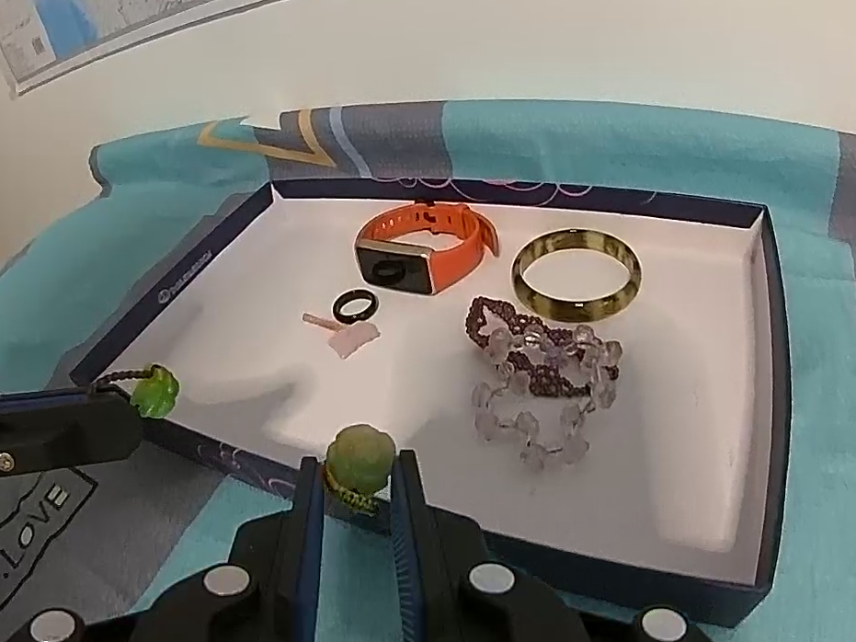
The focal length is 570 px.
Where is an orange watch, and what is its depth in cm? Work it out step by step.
Location: (387, 265)
Edge pixels: (355, 248), (498, 248)
Apparent span = 498 - 355 = 143 px
Physical span: about 7.4 cm
Distance from the camera = focal length * physical span / apparent span = 570 * 7.4 / 143 = 29.5 cm
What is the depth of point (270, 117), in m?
0.436
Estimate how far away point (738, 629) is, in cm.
12.1
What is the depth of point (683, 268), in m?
0.234
